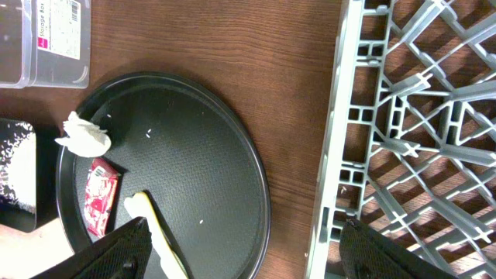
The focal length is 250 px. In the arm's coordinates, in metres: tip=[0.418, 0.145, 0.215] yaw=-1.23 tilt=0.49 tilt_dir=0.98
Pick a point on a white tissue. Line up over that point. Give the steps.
White tissue: pixel (88, 142)
Spot straight below the gripper: (302, 160)
Error right in the image ≈ -0.299 m
Error up in the image ≈ 0.016 m
Image right, in the arm's axes = (cos(yaw), sin(yaw)) = (cos(-1.23), sin(-1.23)) = (0.334, -0.942)
Image up, in the arm's axes = (-sin(yaw), cos(yaw)) = (0.942, 0.334)
Move = error right · image right + error up · image up = -0.299 · (0.334, -0.942) + 0.016 · (0.942, 0.334) = (-0.085, 0.287) m
Target = tip + move = (0.418, 0.145) + (-0.085, 0.287) = (0.333, 0.432) m
Distance to move = √((-0.085)² + 0.287²) = 0.299 m
Lined up to begin with (within 0.02 m)? 0.299 ≥ 0.02, so no
